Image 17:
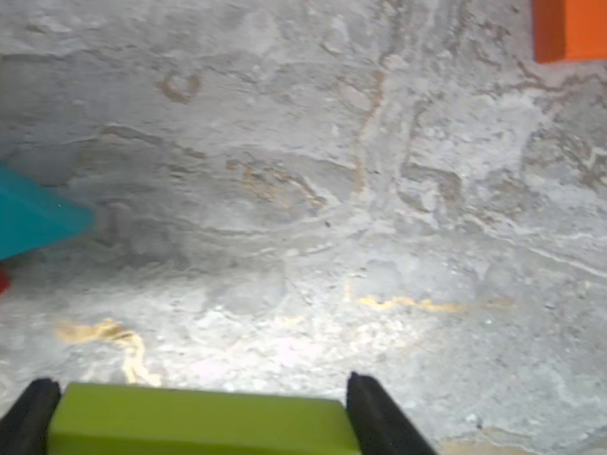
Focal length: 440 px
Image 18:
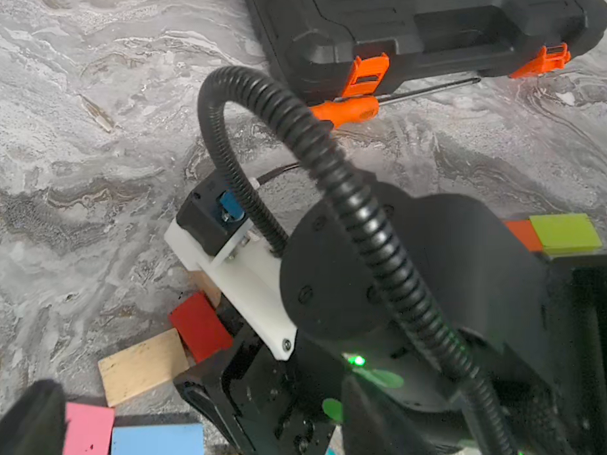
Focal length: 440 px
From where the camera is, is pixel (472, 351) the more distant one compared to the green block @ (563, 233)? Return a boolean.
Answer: False
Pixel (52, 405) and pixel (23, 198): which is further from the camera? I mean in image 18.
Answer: Comparing pixel (52, 405) with pixel (23, 198), the object at greater depth is pixel (23, 198).
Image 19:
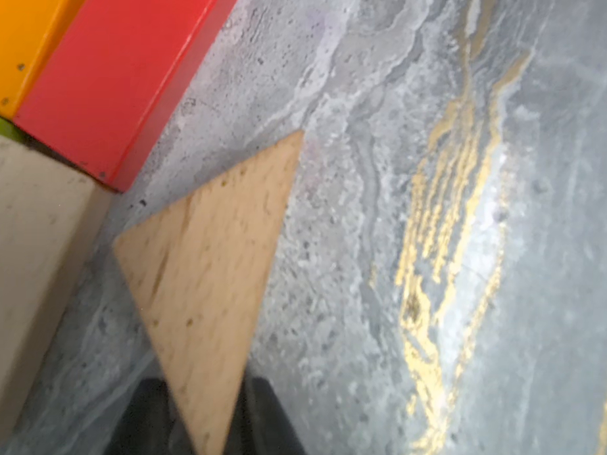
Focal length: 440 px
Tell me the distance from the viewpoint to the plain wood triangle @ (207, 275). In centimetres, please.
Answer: From where the picture was taken, the plain wood triangle @ (207, 275) is about 9.0 centimetres away.
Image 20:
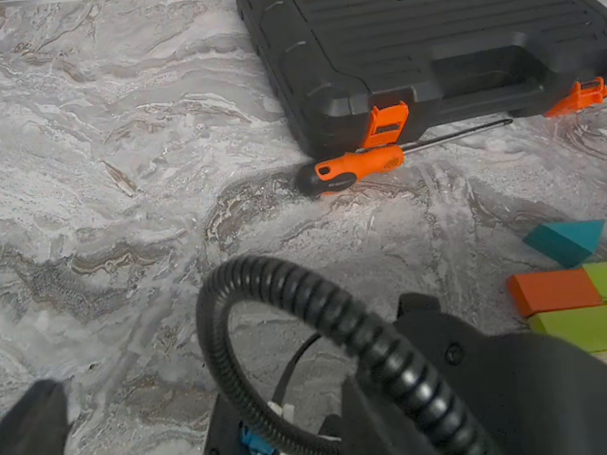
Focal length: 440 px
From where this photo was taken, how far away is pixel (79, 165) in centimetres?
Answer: The distance from the camera to pixel (79, 165) is 40.5 centimetres.
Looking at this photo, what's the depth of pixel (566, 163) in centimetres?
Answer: The scene depth at pixel (566, 163) is 50.8 centimetres.
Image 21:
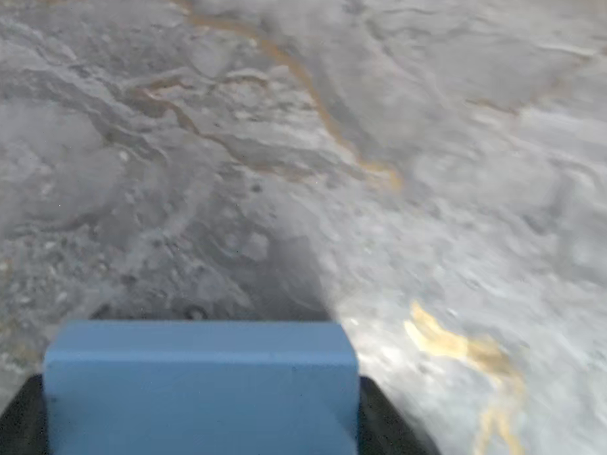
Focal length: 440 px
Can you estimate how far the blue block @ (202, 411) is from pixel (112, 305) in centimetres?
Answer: From pixel (112, 305) to the blue block @ (202, 411) it is 3.3 centimetres.
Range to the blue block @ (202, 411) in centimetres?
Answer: The distance between the lens and the blue block @ (202, 411) is 8.5 centimetres.
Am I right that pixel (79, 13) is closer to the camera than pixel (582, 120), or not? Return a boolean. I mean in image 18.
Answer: True
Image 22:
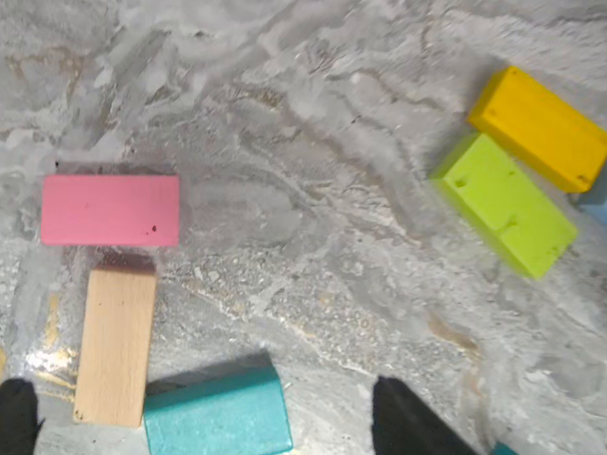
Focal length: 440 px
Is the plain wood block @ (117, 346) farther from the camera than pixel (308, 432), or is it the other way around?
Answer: Of the plain wood block @ (117, 346) and pixel (308, 432), the more distant from the viewpoint is pixel (308, 432).
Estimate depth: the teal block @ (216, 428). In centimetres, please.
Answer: The camera's distance to the teal block @ (216, 428) comes out to 20.5 centimetres.
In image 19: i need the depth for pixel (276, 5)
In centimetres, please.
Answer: The depth of pixel (276, 5) is 10.8 centimetres.
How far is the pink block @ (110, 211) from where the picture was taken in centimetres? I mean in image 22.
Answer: Looking through the camera, the pink block @ (110, 211) is about 18.5 centimetres away.
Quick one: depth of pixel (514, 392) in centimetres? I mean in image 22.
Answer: The estimated depth of pixel (514, 392) from the camera is 25.4 centimetres.
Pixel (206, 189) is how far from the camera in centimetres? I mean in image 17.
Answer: By my estimate, pixel (206, 189) is 16.2 centimetres from the camera.
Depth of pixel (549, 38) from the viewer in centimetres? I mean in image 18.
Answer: Looking through the camera, pixel (549, 38) is about 50.1 centimetres away.
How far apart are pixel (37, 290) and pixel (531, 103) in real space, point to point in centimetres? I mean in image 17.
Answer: As the crow flies, pixel (37, 290) to pixel (531, 103) is 20.4 centimetres.
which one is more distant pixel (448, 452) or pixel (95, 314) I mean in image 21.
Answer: Between pixel (448, 452) and pixel (95, 314), the object deeper in the scene is pixel (448, 452).
